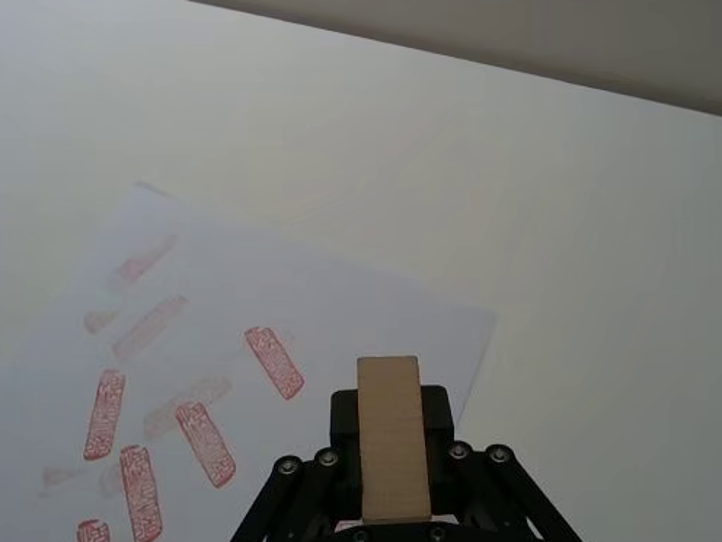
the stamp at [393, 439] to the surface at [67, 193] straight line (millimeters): 261
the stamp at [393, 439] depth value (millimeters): 148
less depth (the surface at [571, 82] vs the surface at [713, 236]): surface at [713, 236]
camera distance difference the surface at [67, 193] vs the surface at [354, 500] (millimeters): 180
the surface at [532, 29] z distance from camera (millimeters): 354
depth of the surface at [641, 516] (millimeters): 230
